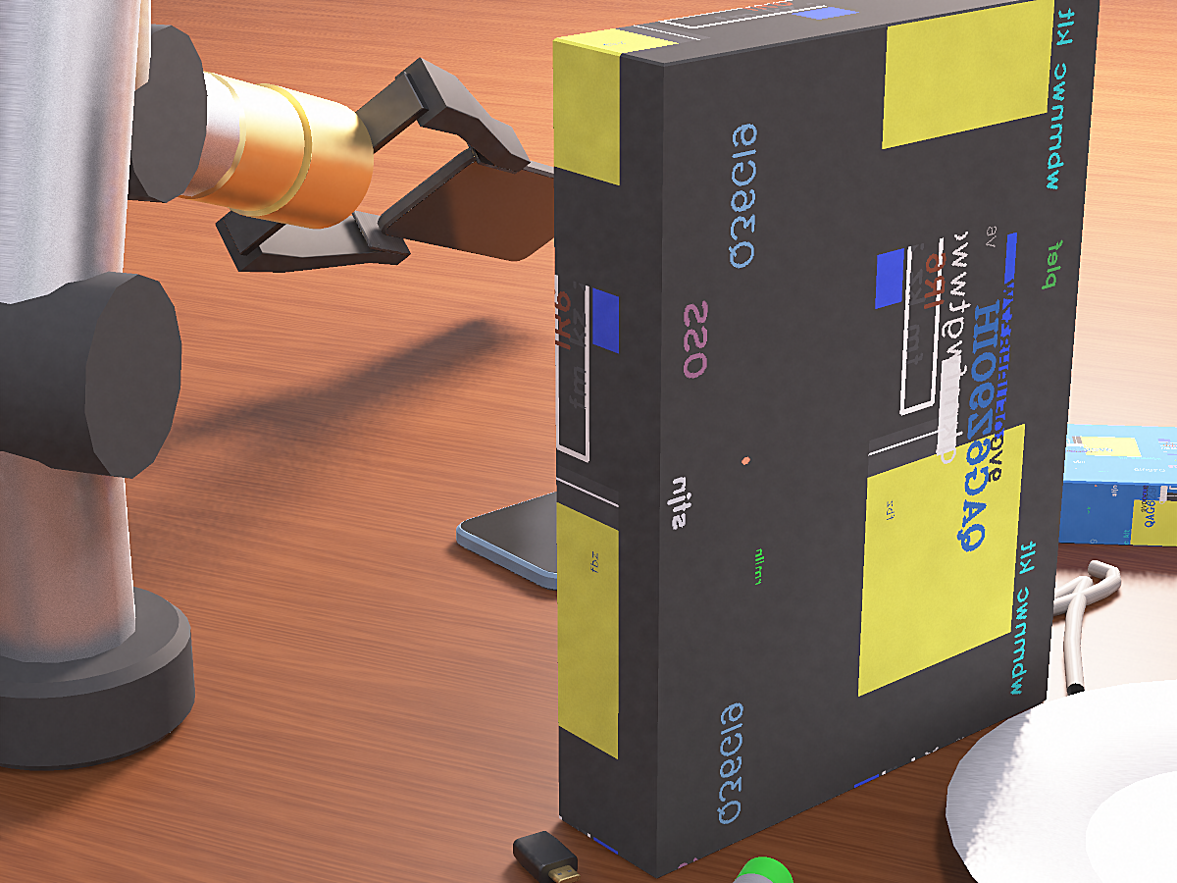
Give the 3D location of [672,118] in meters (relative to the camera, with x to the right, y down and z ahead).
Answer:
(0.024, -0.093, 0.664)

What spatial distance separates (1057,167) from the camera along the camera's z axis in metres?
0.79

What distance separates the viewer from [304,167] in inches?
41.06

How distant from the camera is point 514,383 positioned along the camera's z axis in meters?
1.21

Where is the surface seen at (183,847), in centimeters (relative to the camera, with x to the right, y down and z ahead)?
(-13.6, 13.6, 77.3)

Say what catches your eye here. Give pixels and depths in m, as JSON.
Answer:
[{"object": "phone", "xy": [478, 209], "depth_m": 1.226}, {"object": "box", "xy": [806, 397], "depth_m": 0.735}]

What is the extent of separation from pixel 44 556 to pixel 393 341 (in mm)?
480

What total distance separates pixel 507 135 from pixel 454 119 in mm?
87

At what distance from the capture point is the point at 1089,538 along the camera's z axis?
1007mm

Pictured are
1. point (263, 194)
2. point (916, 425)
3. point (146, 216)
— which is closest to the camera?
point (916, 425)

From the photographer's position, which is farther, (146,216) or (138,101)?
(146,216)

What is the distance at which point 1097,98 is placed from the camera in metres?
1.84

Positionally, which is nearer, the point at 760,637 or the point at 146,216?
the point at 760,637

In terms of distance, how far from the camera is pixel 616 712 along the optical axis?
0.75 m

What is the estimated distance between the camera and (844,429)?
751 millimetres

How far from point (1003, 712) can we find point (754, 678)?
0.14 meters

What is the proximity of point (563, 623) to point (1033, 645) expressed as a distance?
19.8 cm

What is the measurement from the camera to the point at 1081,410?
1.17 metres
